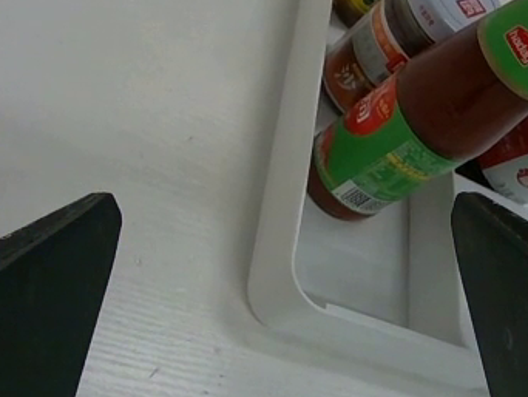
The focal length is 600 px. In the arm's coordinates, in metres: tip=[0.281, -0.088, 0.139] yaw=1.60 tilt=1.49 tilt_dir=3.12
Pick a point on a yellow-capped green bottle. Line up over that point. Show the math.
Yellow-capped green bottle: pixel (468, 93)
Going straight down, the gripper lands at: (115, 333)
Error right in the picture ≈ 0.091 m
Error up in the picture ≈ 0.080 m
Picture right, in the arm's axes = (cos(yaw), sin(yaw)) = (cos(1.60), sin(1.60)) = (-0.029, 1.000)
Picture up, in the arm's axes = (-sin(yaw), cos(yaw)) = (-1.000, -0.029)
Move = error right × picture right + error up × picture up = 0.091 × (-0.029, 1.000) + 0.080 × (-1.000, -0.029) = (-0.083, 0.089) m
Target = tip + move = (0.281, -0.088) + (-0.083, 0.089) = (0.198, 0.001) m
Distance to move = √((-0.083)² + 0.089²) = 0.122 m
Lined up to begin with (within 0.02 m)? 0.122 ≥ 0.02, so no
